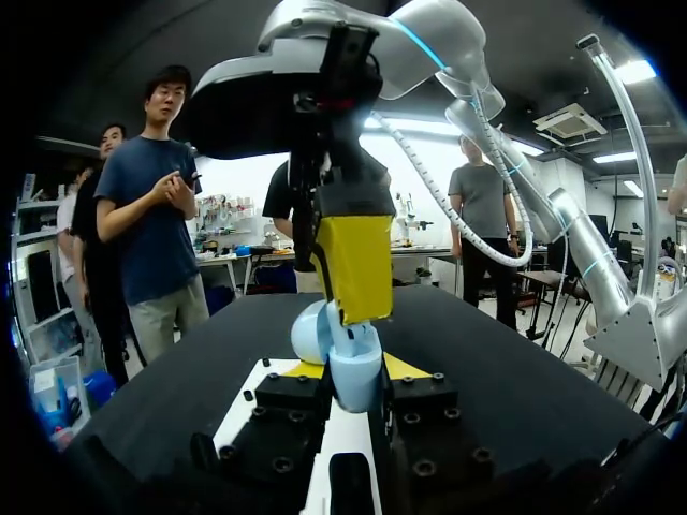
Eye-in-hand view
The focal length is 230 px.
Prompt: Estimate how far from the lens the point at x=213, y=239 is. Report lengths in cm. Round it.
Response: approximately 289 cm

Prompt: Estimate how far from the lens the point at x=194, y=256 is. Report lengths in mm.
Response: approximately 765 mm

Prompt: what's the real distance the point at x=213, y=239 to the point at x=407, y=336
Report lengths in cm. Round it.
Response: approximately 343 cm

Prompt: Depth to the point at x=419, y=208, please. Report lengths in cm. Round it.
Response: approximately 295 cm

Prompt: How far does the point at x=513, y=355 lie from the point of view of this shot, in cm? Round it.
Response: approximately 28 cm

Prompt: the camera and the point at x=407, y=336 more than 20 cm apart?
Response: yes

